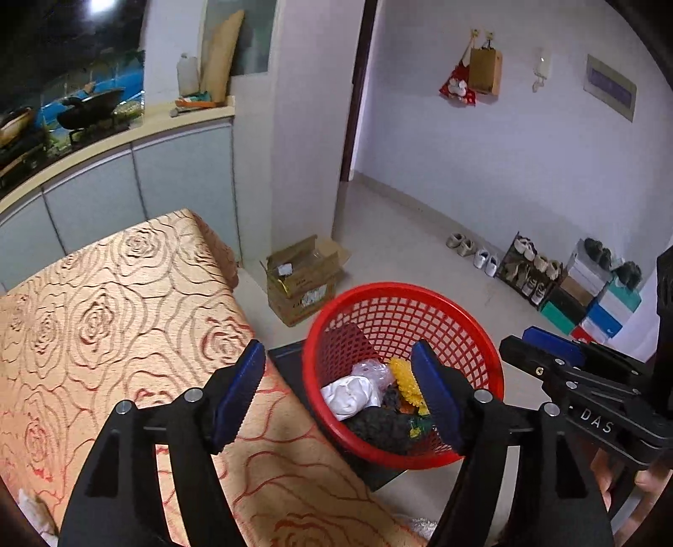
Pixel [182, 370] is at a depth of 180 millimetres.
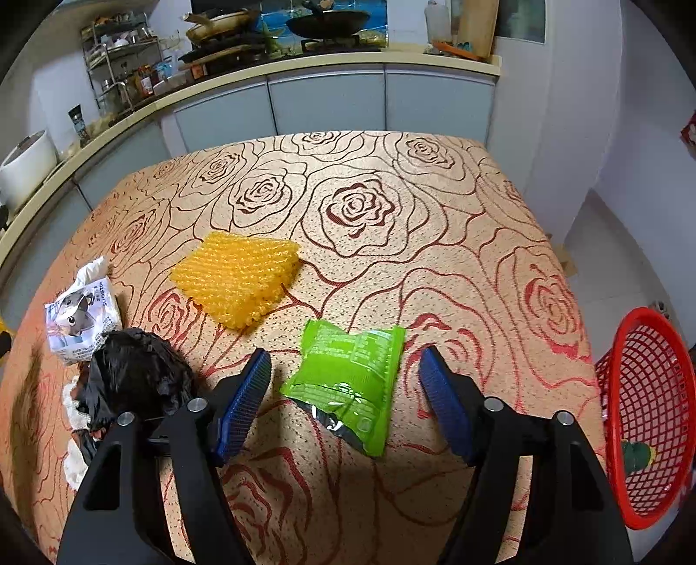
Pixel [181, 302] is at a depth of 163 millimetres.
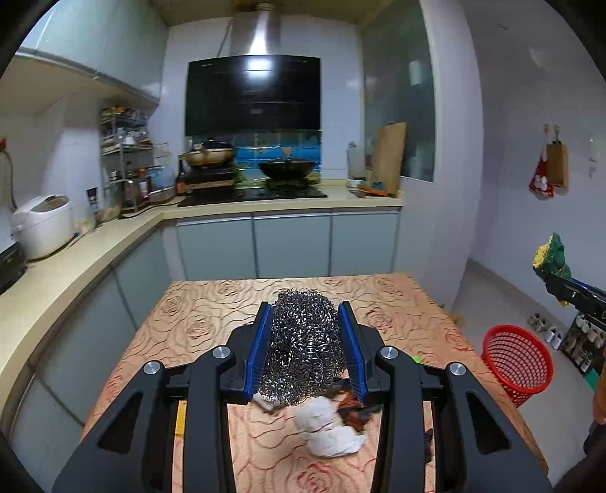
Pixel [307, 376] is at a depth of 108 millimetres.
